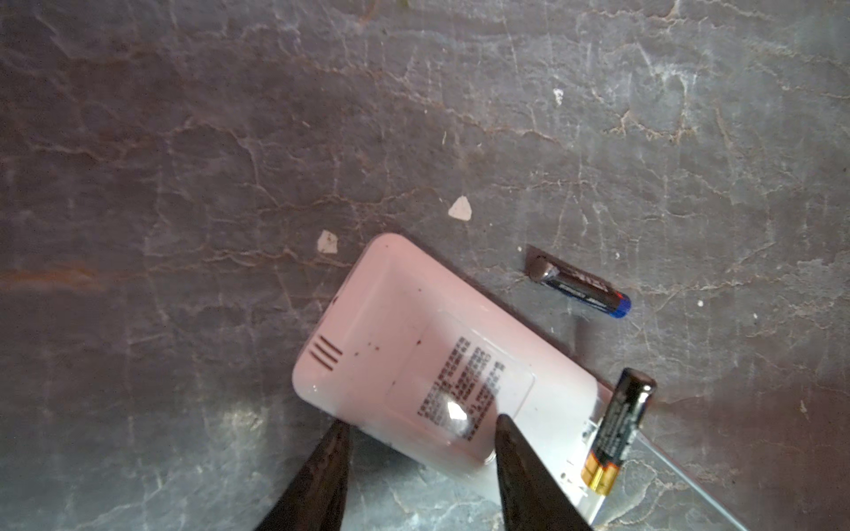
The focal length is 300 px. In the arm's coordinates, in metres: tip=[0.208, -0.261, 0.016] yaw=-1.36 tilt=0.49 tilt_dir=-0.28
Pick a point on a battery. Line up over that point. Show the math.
Battery: at (642, 391)
Going straight down, the gripper lands at: (419, 436)
Offset right in the picture: about 0.076 m
Offset up in the picture: about 0.009 m
Picture right, in the arm's axes = (cos(yaw), sin(yaw)) = (cos(-1.36), sin(-1.36)) = (0.209, -0.978)
Picture up, in the arm's axes = (-sin(yaw), cos(yaw)) = (0.978, 0.209)
Move = offset right * picture right + offset up * picture up = 0.076 * (0.209, -0.978) + 0.009 * (0.978, 0.209) = (0.025, -0.072) m
Target = tip + move = (0.208, -0.261) + (0.025, -0.072) = (0.233, -0.333) m
Length of the move = sqrt(0.025^2 + (-0.072)^2) = 0.076 m
Lined up to begin with (within 0.02 m)? 0.076 >= 0.02, so no
